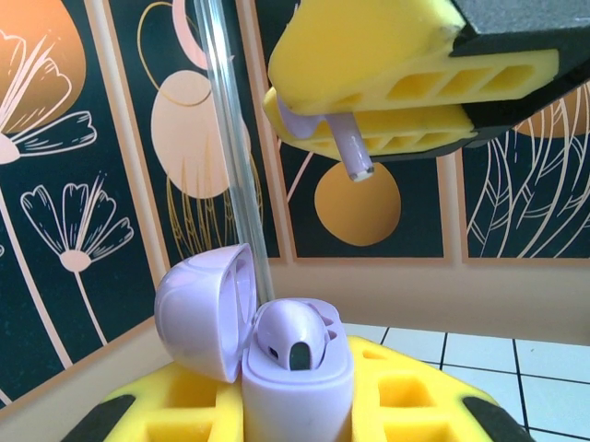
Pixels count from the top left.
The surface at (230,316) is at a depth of 2.7 in.
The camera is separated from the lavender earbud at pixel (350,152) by 3.4 in.
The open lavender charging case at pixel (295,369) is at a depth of 2.4 in.
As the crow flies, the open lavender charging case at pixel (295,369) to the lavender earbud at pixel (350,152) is 2.0 in.
